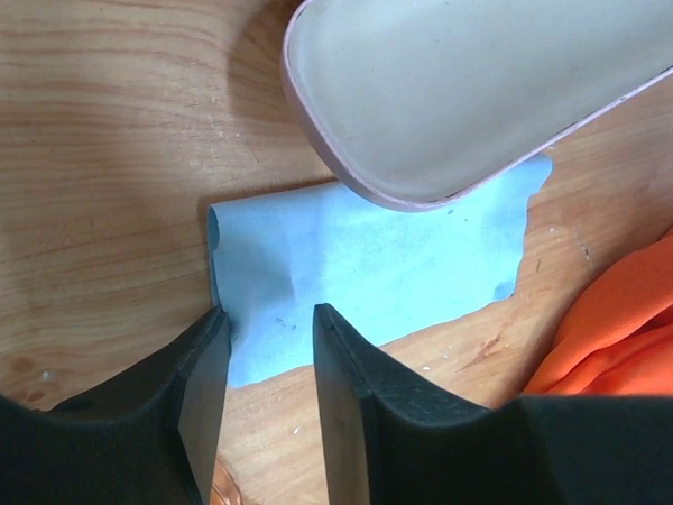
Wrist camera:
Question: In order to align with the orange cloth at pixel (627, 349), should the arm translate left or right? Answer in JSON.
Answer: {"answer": "right"}

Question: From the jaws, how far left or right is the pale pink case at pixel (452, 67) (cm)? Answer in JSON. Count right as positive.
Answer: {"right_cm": 5.2}

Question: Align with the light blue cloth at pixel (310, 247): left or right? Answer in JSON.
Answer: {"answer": "right"}

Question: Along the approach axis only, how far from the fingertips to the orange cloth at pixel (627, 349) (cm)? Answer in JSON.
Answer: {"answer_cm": 3.2}

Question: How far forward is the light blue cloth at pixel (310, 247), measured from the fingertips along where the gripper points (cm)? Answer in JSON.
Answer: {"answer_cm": 1.8}

